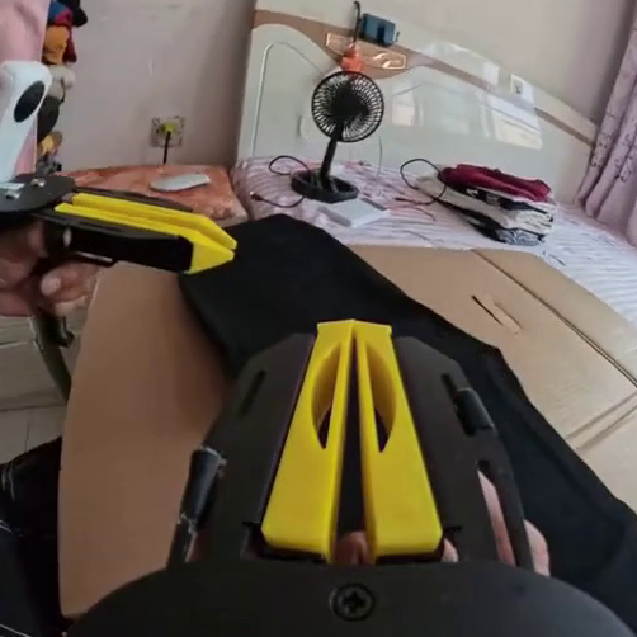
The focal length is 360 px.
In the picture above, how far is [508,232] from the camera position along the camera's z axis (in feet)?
3.631

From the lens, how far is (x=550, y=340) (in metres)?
0.585

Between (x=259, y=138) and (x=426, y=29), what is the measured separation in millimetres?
944

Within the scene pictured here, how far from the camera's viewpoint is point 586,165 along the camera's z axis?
1964 millimetres

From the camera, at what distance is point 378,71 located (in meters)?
1.248

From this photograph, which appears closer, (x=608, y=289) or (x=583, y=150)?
(x=608, y=289)

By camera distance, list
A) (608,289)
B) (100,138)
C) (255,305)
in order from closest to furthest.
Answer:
(255,305) < (608,289) < (100,138)

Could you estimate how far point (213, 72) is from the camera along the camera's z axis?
3.900ft

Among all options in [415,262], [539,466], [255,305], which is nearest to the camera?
[539,466]

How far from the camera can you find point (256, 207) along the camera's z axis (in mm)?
983

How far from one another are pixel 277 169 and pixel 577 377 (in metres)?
1.094

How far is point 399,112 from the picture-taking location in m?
1.370

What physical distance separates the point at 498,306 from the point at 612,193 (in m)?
2.222

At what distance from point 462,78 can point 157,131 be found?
139.4 cm

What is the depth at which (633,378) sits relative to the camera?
51.9 cm

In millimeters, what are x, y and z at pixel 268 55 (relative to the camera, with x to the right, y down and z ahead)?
(-205, -959, 1095)

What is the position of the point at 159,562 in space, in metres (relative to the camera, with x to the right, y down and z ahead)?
(-0.132, 0.191, 0.229)

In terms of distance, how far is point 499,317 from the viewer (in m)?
0.626

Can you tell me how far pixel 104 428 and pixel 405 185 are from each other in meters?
1.326

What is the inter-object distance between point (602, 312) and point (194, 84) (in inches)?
63.25

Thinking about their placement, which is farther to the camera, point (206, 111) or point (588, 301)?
point (206, 111)

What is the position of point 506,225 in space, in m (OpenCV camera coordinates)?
(0.636, -0.322, 1.076)

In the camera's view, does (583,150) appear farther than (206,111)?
Yes
